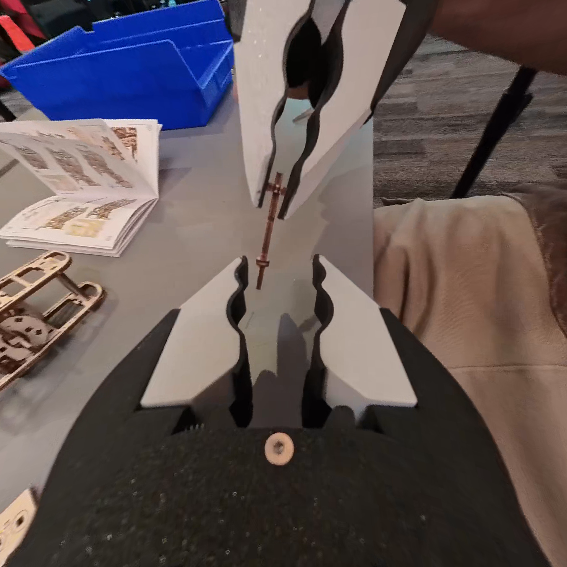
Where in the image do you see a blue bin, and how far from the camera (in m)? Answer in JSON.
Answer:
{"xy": [122, 70], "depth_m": 0.318}

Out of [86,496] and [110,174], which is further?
[110,174]

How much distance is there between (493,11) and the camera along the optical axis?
17.3 cm

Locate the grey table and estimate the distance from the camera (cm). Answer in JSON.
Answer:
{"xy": [199, 245], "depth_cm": 24.2}

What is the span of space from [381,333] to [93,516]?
8.2 cm

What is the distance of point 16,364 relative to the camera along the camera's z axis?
17.6 cm

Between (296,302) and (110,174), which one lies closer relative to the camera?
(296,302)

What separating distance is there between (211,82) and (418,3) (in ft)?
1.160

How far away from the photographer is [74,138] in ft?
0.802

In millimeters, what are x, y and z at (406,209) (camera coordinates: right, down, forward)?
(133, -80, 257)

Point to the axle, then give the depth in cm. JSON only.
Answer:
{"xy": [266, 239], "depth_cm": 13.4}

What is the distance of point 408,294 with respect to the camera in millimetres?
205

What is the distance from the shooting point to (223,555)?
0.037 meters

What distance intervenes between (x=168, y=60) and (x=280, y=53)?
31.2 cm

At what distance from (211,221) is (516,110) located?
52.7 cm

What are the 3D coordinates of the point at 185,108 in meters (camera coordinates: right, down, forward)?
(-0.146, -0.261, 0.355)

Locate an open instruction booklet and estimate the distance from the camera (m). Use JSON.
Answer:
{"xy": [86, 184], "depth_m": 0.295}

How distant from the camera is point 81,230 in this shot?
0.839 ft

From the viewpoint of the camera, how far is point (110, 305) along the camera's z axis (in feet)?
0.712

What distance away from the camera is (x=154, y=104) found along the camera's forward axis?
355mm

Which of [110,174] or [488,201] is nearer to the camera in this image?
[488,201]
